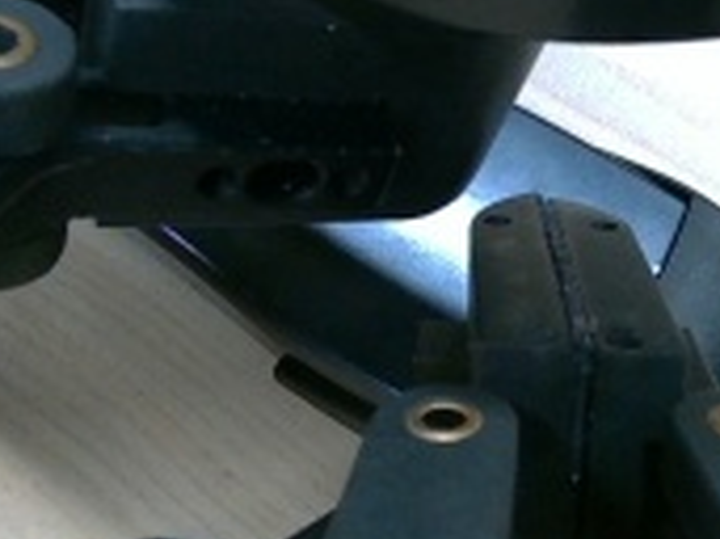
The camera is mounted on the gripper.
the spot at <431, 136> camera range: 95mm
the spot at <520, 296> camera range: 82mm
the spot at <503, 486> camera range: 62mm
